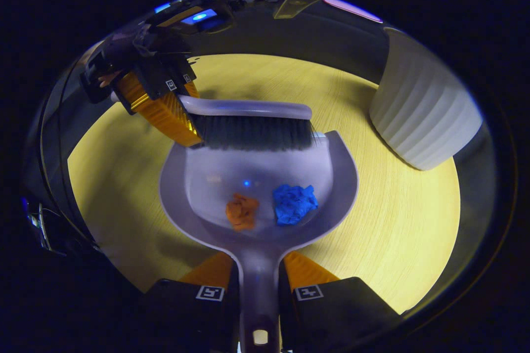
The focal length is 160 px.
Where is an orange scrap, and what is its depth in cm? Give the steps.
Location: (242, 211)
Opposite edges: (225, 209), (254, 215)
Size in the image = √((254 - 225)² + (215 - 209)²) = 30 px
Real size ≈ 2.8 cm
Depth = focal length × real size / size in the image = 160 × 2.8 / 30 = 14.9 cm
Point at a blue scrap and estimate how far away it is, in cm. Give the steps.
Location: (293, 202)
Opposite edges: (273, 206), (317, 202)
Size in the image = √((317 - 273)² + (206 - 202)²) = 44 px
Real size ≈ 4.2 cm
Depth = focal length × real size / size in the image = 160 × 4.2 / 44 = 15.3 cm
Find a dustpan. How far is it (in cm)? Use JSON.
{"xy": [172, 195], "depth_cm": 13.9}
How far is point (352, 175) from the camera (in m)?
0.126
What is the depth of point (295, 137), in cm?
16.1
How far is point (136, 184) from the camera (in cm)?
17.9
